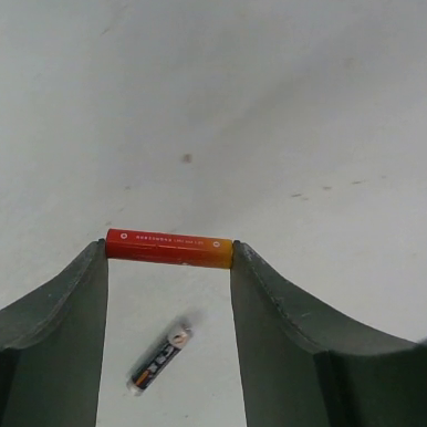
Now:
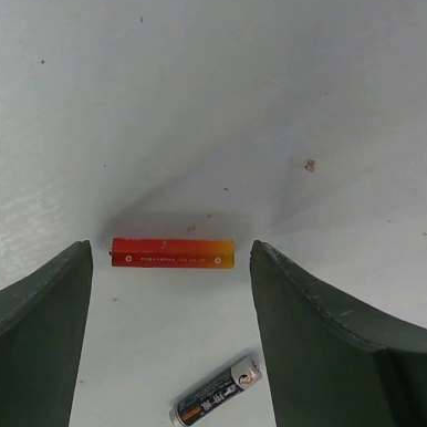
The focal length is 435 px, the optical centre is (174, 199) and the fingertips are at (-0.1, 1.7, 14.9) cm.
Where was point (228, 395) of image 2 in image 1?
[169, 356]
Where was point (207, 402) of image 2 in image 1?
[153, 364]
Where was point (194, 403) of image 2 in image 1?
[143, 368]
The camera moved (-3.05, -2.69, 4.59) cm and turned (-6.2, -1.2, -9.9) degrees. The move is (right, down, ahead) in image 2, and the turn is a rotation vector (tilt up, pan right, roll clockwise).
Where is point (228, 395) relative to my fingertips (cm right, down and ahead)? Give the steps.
Match in image 1: (169, 356)
Lens distortion: small
Without the rotation = (169, 356) rotated by (6.2, 1.2, 9.9) degrees = (156, 302)
Disparity in y = 302 - 395 = -93 px
Pixels from centre = 302 - 199 = 103 px
Depth = (focal length * move down - pixels from centre * move ahead) / disparity = (435 * (-2.69) - 103 * 4.59) / (-93) = (-1170.15 - 472.77) / (-93) = -1642.92 / (-93) = 17.7 cm
Right of the camera = (x - centre x) * depth / focal length = (228 - 174) * 17.7 / 435 = 2.2 cm
Down from the camera = (y - centre y) * depth / focal length = (395 - 199) * 17.7 / 435 = 8.0 cm
Offset = (right, down, depth) - fingertips = (2.2, 8.0, 17.7) - (-0.1, 1.7, 14.9) = (2.3, 6.3, 2.8) cm
If I closed now, would that point be between the fingertips? no
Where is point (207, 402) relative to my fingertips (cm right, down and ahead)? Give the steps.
Match in image 1: (153, 364)
Lens distortion: small
Without the rotation = (153, 364) rotated by (6.2, 1.2, 9.9) degrees = (140, 307)
Disparity in y = 307 - 402 = -95 px
Pixels from centre = 307 - 199 = 108 px
Depth = (focal length * move down - pixels from centre * move ahead) / disparity = (435 * (-2.69) - 108 * 4.59) / (-95) = (-1170.15 - 495.72) / (-95) = -1665.87 / (-95) = 17.5 cm
Right of the camera = (x - centre x) * depth / focal length = (207 - 174) * 17.5 / 435 = 1.3 cm
Down from the camera = (y - centre y) * depth / focal length = (402 - 199) * 17.5 / 435 = 8.2 cm
Offset = (right, down, depth) - fingertips = (1.3, 8.2, 17.5) - (-0.1, 1.7, 14.9) = (1.4, 6.5, 2.6) cm
If I closed now, would that point be between the fingertips? no
